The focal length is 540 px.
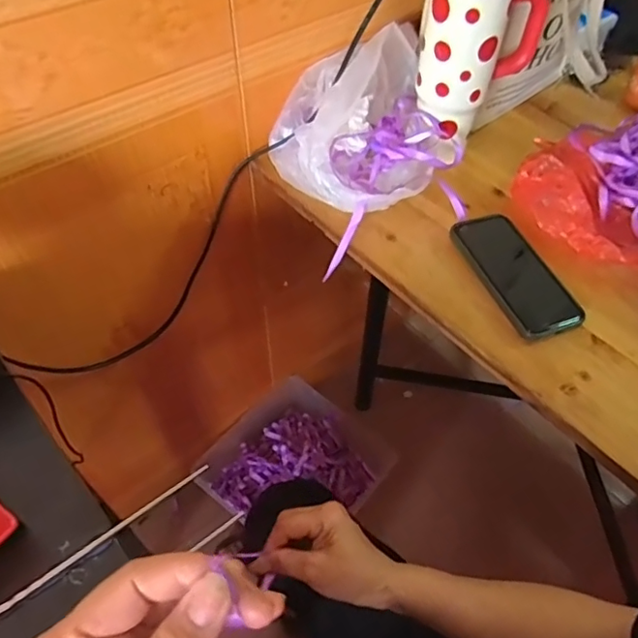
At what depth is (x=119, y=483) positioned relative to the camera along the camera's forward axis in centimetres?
98.3

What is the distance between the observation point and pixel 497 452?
1186 mm

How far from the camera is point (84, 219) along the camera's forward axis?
62.6 cm

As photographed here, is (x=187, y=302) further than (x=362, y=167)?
Yes

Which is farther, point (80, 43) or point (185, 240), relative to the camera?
point (185, 240)

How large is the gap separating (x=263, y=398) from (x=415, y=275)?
0.644 meters

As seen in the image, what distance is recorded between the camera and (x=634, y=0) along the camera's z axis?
922mm

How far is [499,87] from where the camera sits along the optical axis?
2.409 ft

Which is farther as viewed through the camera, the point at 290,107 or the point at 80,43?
the point at 290,107

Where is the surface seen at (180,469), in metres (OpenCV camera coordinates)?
(-0.267, 0.292, 1.066)

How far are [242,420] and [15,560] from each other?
2.476 ft

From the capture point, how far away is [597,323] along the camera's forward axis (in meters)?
0.546

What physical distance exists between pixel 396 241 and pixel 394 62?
9.53 inches

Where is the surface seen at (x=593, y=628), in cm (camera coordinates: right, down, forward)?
(20.8, 23.5, 38.9)

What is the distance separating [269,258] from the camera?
35.19 inches

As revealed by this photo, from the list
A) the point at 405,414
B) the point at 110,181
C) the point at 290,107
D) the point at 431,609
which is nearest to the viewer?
the point at 431,609

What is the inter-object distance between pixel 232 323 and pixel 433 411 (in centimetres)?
55.8

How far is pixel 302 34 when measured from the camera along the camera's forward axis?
2.160ft

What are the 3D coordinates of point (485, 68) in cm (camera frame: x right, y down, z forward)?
(18.4, -27.5, 59.9)

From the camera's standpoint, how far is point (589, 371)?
0.513 metres

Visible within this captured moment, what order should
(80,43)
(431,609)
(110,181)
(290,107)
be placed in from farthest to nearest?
(290,107) → (110,181) → (80,43) → (431,609)

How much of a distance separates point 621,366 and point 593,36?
464 millimetres

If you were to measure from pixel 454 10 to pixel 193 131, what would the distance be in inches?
12.10
